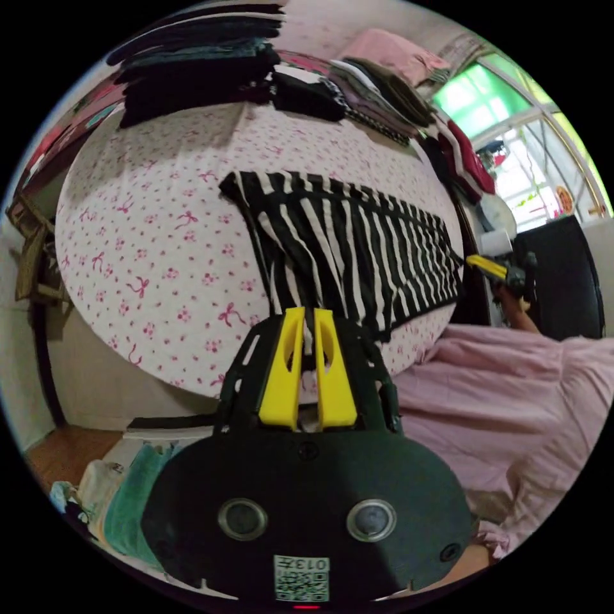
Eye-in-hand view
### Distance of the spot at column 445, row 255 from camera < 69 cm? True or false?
true

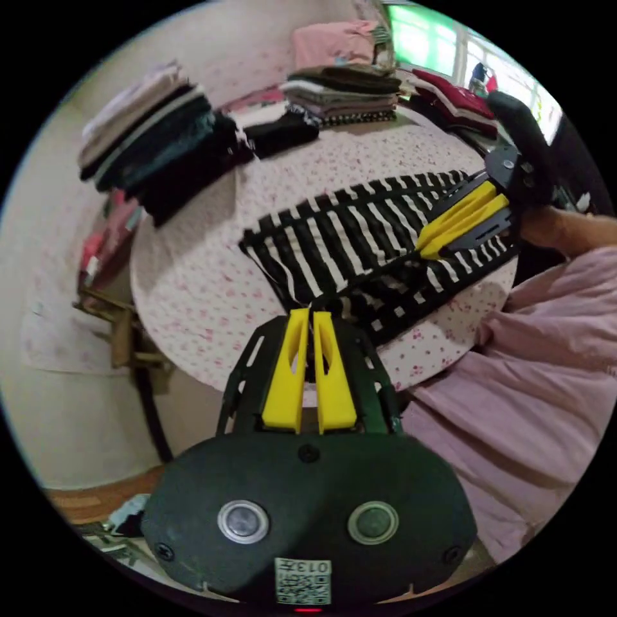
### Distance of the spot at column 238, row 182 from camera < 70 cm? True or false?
true

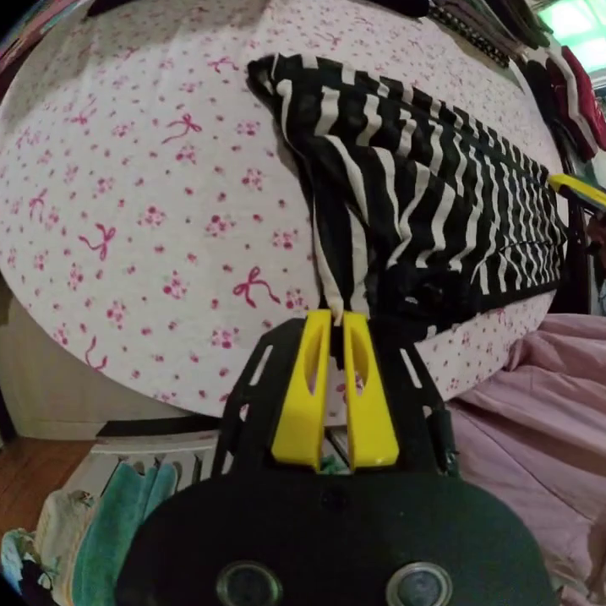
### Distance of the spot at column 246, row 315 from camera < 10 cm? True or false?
false

